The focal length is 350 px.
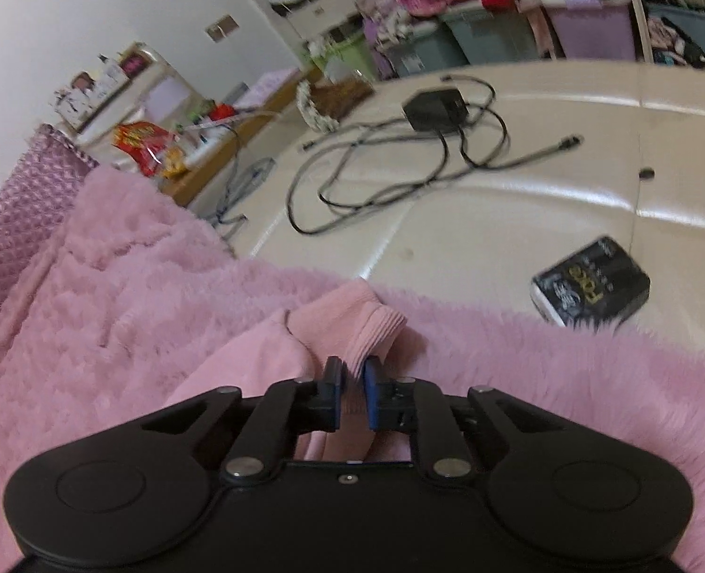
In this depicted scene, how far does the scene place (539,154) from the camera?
0.263 m

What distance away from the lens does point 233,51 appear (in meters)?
1.426

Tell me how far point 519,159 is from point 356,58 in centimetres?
160.4

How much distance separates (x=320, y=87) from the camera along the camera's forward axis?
57.4 centimetres

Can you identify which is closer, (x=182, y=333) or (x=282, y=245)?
(x=182, y=333)

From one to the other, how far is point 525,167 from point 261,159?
52.2 cm

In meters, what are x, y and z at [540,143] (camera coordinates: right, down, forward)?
(0.174, -0.131, 0.270)

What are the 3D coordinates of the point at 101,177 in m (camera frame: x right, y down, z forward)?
(-0.663, -0.287, 0.718)

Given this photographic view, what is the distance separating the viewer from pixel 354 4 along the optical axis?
1.281 meters

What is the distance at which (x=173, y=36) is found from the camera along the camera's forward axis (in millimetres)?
1207

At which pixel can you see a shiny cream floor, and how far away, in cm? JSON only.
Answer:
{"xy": [488, 205], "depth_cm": 26.4}

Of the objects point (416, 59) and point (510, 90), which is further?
point (416, 59)

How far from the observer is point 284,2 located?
55.08 inches

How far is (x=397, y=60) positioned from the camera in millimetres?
1370

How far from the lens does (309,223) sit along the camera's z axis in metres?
0.396

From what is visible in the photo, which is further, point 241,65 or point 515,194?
point 241,65

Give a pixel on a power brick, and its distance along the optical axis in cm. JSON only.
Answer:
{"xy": [434, 109], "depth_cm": 35.5}

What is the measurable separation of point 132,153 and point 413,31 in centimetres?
118.1

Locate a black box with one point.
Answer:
[592,281]

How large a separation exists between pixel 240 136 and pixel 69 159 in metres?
0.831

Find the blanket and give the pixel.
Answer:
[111, 271]
